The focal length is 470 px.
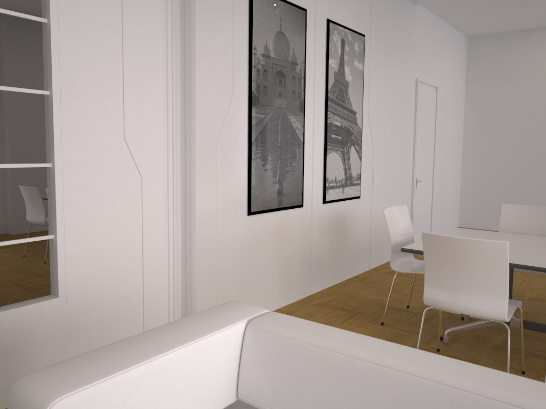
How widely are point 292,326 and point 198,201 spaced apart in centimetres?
199

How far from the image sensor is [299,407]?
1351 millimetres

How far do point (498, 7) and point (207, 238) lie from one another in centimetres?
590

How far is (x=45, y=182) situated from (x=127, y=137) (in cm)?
59

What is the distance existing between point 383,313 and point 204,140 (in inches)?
84.7

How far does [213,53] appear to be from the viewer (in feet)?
11.0

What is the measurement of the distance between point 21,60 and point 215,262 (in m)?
1.82

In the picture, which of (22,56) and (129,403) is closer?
(129,403)

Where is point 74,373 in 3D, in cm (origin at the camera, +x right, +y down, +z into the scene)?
(-48, 43, 114)

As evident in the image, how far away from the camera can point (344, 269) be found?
5113 mm

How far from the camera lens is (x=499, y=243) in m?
2.55

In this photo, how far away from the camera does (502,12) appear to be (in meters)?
7.07

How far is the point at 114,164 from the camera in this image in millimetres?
2965

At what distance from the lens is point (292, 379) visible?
1375 millimetres

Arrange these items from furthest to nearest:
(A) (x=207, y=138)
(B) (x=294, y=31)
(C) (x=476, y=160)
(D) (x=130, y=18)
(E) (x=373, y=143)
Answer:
(C) (x=476, y=160), (E) (x=373, y=143), (B) (x=294, y=31), (A) (x=207, y=138), (D) (x=130, y=18)

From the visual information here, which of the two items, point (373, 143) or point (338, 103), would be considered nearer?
point (338, 103)

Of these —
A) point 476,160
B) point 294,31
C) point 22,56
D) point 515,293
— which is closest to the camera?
point 22,56

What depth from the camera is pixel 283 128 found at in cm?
405

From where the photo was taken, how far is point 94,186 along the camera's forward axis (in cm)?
286

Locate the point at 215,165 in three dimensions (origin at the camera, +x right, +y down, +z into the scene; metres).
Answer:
(-0.42, -0.21, 3.45)

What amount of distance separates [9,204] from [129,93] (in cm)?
98

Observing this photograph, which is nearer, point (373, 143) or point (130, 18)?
point (130, 18)

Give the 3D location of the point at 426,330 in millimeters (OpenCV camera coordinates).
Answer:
(1206, 1070, 3720)
